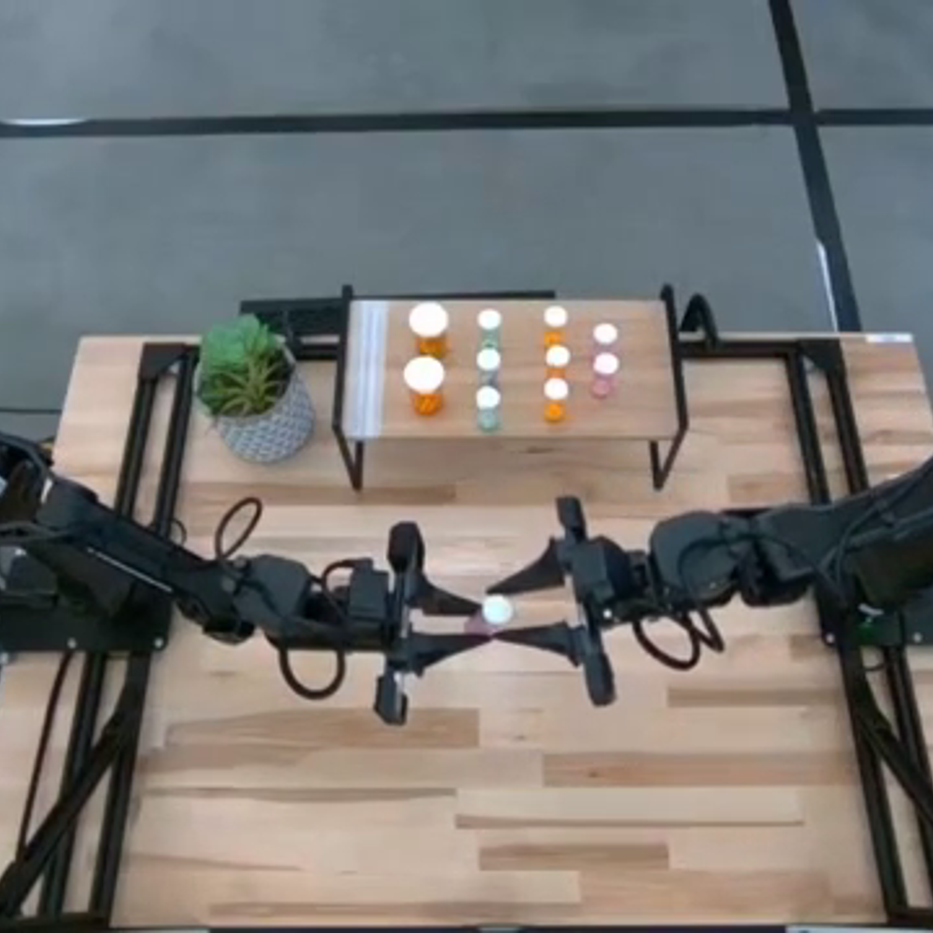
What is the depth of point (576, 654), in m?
0.69
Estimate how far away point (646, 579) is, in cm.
69.8
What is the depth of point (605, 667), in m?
0.67
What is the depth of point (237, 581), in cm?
71.1
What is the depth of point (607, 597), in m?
0.65
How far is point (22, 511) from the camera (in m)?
0.73
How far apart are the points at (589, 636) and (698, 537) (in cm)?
14.2
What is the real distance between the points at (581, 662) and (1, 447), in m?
0.52
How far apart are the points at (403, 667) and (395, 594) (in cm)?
7.2
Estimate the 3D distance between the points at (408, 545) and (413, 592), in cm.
4.4
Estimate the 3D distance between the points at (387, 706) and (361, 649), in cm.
7.3
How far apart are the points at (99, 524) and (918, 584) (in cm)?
81.2
